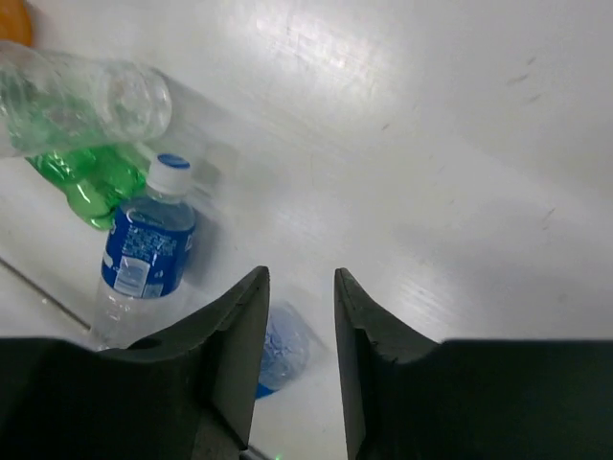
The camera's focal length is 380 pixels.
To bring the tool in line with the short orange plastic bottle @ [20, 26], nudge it left.
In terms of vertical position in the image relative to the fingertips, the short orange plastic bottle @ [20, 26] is further up.
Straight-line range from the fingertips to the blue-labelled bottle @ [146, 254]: 0.189 metres.
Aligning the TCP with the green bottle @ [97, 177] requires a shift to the left.
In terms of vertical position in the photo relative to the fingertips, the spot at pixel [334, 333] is further down.
